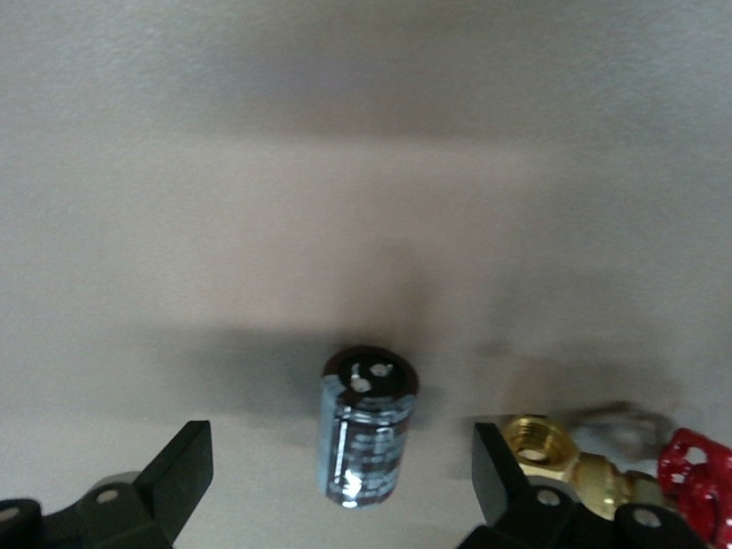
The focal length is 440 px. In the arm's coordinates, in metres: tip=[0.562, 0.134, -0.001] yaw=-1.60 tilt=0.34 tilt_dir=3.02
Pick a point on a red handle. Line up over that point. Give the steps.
Red handle: at (707, 486)
Where the gripper would land: (341, 447)
Offset right in the picture ≈ 0.114 m
Offset up in the picture ≈ 0.010 m, after correcting for the viewing angle (in raw pixels, the point is below the landing spot)
Picture right, in the arm's axes = (cos(yaw), sin(yaw)) = (cos(-1.60), sin(-1.60)) = (-0.029, -1.000)
Picture up, in the arm's axes = (-sin(yaw), cos(yaw)) = (1.000, -0.029)
Move = offset right * picture right + offset up * picture up = 0.114 * (-0.029, -1.000) + 0.010 * (1.000, -0.029) = (0.007, -0.114) m
Goal = tip + move = (0.562, 0.134) + (0.007, -0.114) = (0.569, 0.020) m
Distance to move = sqrt(0.007^2 + (-0.114)^2) = 0.114 m
Already lined up (within 0.02 m)? 0.114 >= 0.02, so no
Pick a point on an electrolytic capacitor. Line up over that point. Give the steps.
Electrolytic capacitor: at (368, 426)
Where the gripper would land: (341, 447)
Offset right in the picture ≈ 0.012 m
Offset up in the picture ≈ 0.031 m
Picture right, in the arm's axes = (cos(yaw), sin(yaw)) = (cos(-1.60), sin(-1.60)) = (-0.029, -1.000)
Picture up, in the arm's axes = (-sin(yaw), cos(yaw)) = (1.000, -0.029)
Move = offset right * picture right + offset up * picture up = 0.012 * (-0.029, -1.000) + 0.031 * (1.000, -0.029) = (0.031, -0.013) m
Goal = tip + move = (0.562, 0.134) + (0.031, -0.013) = (0.593, 0.121) m
Distance to move = sqrt(0.031^2 + (-0.013)^2) = 0.034 m
Already lined up (within 0.02 m)? 0.034 >= 0.02, so no
